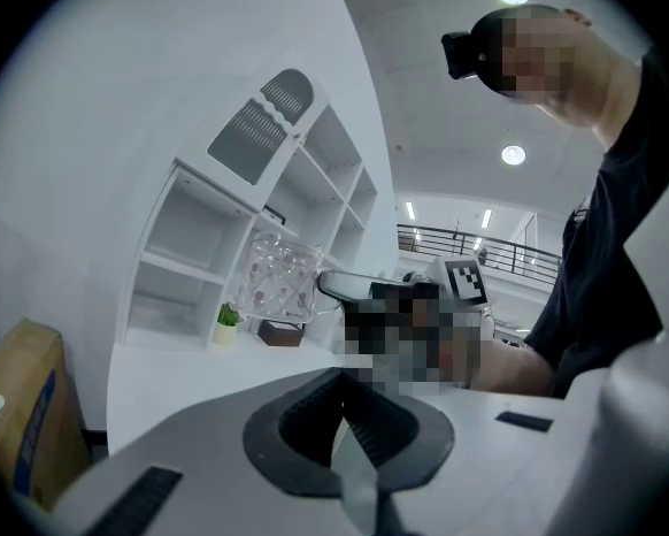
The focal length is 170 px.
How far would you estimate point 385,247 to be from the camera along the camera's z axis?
2.142 m

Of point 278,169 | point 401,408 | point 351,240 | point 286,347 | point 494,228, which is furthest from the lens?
point 494,228

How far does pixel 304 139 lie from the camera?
0.706 m

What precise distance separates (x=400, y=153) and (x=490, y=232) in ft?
12.154

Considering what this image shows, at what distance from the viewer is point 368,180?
3.542 ft

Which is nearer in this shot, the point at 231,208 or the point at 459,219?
the point at 231,208

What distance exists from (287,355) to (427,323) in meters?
0.757

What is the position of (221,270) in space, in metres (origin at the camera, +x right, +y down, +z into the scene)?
(-0.394, 0.007, 0.542)

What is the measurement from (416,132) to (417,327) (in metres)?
5.741

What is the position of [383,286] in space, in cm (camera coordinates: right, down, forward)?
(5.0, 1.9, 17.2)

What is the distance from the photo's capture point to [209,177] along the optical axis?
0.387m

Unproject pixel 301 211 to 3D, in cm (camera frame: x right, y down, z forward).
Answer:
(-19.0, -33.2, 97.6)

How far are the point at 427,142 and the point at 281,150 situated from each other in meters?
5.459

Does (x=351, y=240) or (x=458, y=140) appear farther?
(x=458, y=140)

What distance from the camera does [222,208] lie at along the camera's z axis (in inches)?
22.06

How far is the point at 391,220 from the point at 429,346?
7.209 feet

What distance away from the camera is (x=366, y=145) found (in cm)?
132.7

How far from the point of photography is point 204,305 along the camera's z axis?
55.3cm

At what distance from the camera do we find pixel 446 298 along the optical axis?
15.1cm

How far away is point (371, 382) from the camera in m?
0.081

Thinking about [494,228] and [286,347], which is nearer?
[286,347]

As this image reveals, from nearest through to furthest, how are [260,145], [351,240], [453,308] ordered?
[453,308] → [260,145] → [351,240]

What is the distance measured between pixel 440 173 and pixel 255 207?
5783 millimetres
